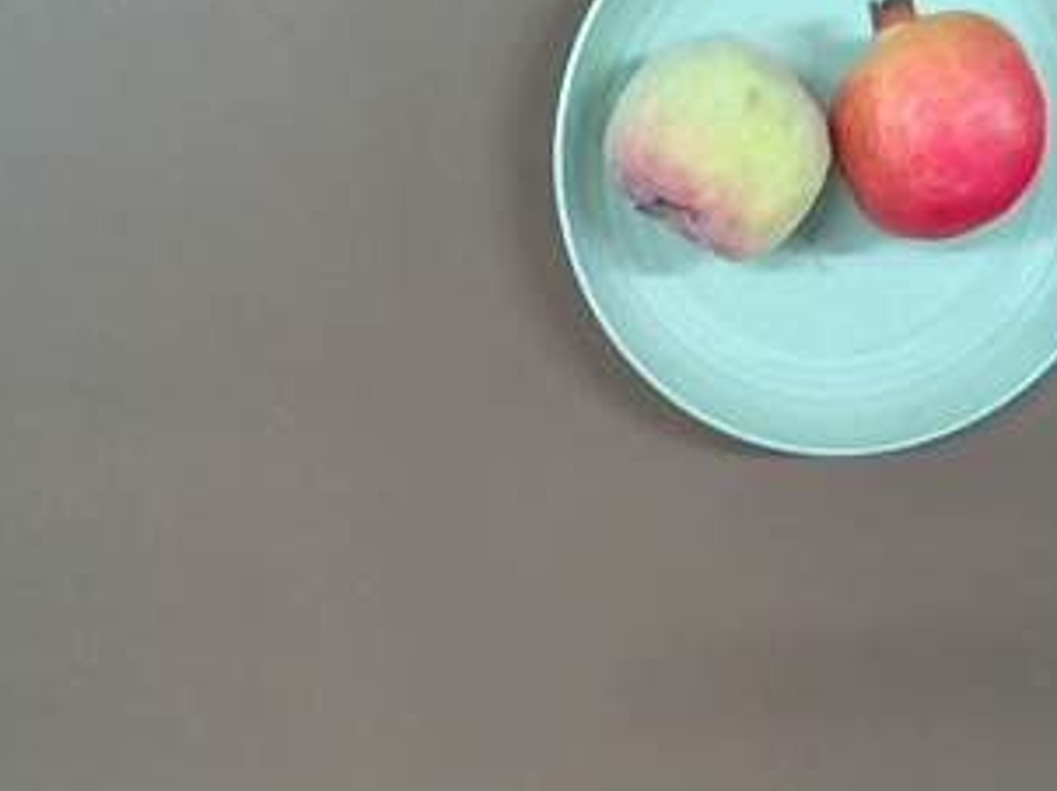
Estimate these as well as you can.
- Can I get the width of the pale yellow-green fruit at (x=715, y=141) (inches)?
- That'd be about 2.9 in.
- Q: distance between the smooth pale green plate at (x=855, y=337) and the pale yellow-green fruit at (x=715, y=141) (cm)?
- Approximately 11.7 cm.
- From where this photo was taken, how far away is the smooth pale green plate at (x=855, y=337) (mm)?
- The camera is 542 mm from the smooth pale green plate at (x=855, y=337).
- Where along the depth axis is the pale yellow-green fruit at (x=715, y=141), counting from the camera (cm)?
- Looks like 45.9 cm.
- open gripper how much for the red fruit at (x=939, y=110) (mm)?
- Approximately 76 mm.
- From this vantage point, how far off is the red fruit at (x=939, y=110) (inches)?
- I'd estimate 18.0 in.
